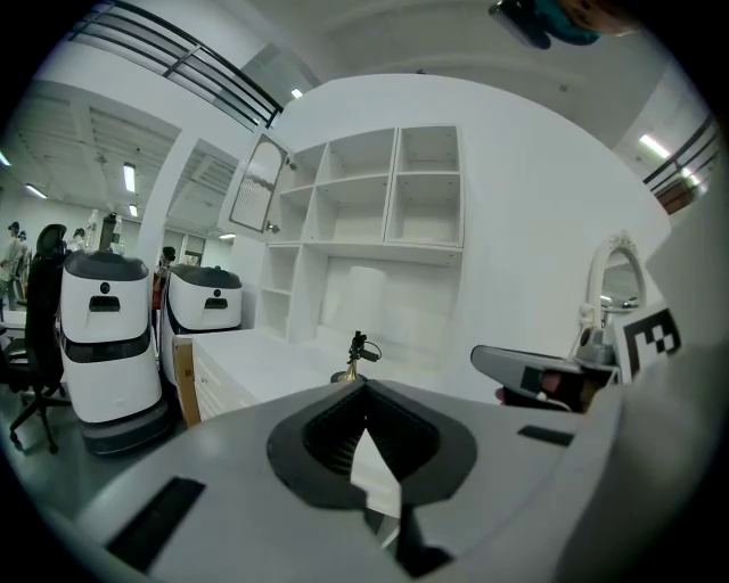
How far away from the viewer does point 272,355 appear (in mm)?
649

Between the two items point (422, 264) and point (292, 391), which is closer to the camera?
point (292, 391)

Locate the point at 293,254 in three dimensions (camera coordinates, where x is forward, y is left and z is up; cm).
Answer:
(108.5, 46.9, 25.4)

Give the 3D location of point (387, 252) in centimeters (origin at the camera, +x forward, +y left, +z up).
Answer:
(73.5, -10.5, 17.6)

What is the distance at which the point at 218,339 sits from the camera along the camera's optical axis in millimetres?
652

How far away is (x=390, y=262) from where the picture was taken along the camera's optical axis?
888 millimetres

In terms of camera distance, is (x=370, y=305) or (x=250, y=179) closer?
(x=370, y=305)

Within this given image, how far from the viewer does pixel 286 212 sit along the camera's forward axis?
0.990 metres

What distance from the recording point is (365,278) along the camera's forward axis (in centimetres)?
46.9

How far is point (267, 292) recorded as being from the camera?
973 mm

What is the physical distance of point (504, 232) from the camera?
0.680 m

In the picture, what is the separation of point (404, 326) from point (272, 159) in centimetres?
122.0

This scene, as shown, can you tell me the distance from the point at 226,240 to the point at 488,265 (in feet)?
22.337

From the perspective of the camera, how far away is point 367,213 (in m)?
0.945

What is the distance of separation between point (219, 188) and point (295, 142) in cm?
194.8

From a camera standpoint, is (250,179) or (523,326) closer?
(523,326)

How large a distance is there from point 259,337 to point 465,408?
0.982m
